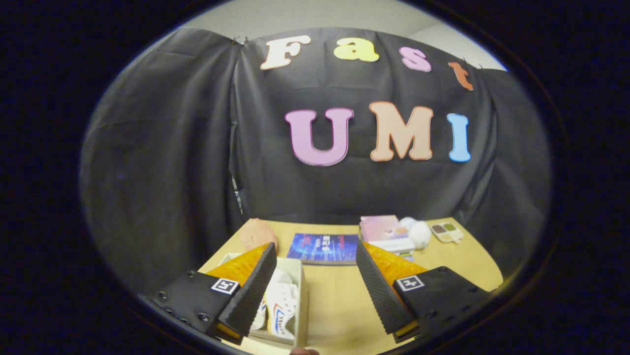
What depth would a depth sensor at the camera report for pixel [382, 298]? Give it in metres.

0.068

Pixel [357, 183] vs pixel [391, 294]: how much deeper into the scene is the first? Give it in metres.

0.717

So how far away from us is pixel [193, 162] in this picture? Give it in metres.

0.598

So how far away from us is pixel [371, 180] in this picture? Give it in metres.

0.765

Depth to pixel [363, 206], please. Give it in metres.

0.811

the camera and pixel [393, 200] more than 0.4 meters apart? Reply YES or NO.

YES

